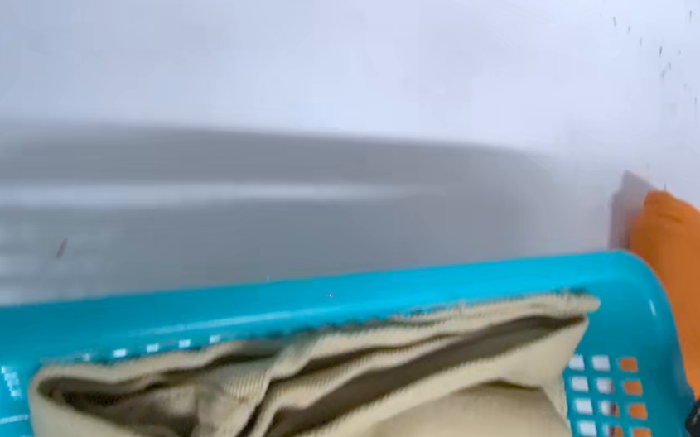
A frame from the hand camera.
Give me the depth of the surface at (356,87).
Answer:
13.5 inches
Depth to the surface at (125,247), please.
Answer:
10.5 inches
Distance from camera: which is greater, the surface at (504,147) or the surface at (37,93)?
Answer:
the surface at (504,147)
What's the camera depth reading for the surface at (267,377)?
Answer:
8.9 inches
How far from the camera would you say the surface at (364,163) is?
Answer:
13.3 inches
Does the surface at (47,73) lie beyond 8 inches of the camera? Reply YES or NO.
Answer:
YES
